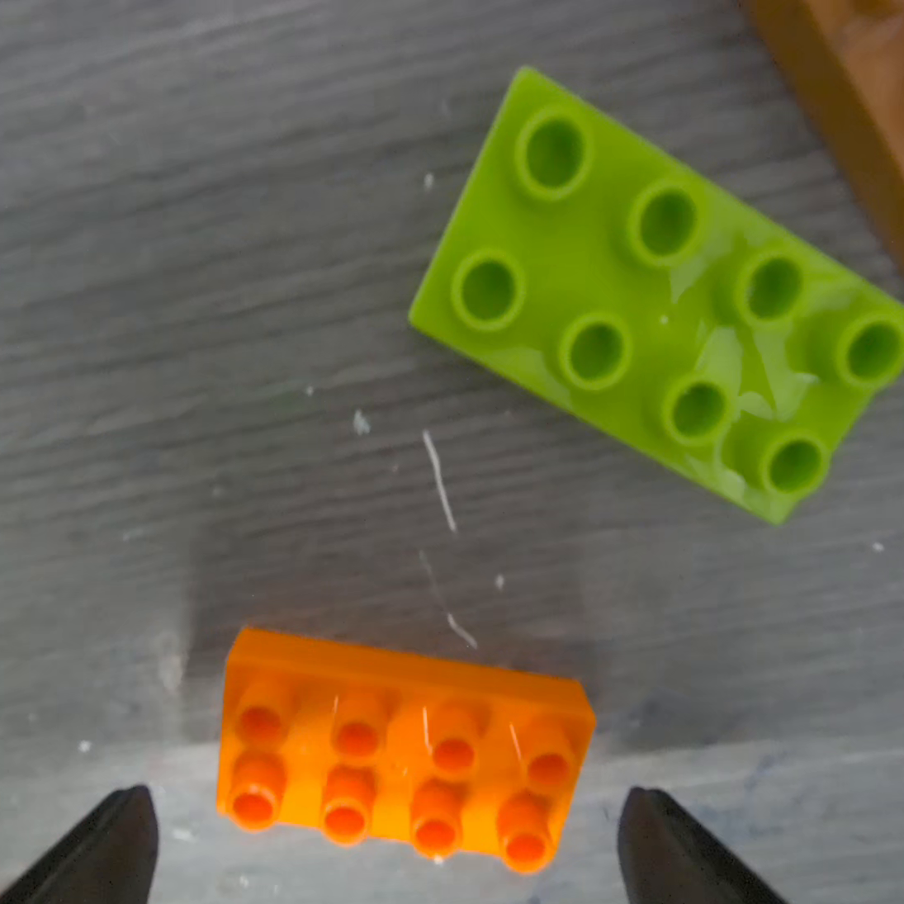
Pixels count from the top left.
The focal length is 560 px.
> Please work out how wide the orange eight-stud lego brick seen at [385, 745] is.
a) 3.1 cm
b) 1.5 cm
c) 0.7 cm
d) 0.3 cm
a)
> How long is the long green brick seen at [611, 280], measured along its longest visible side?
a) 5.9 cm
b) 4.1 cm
a)
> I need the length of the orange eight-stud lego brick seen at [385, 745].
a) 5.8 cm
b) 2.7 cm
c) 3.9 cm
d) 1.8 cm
a)
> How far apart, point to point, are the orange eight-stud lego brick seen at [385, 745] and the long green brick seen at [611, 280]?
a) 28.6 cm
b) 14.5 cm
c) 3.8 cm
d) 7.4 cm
d)
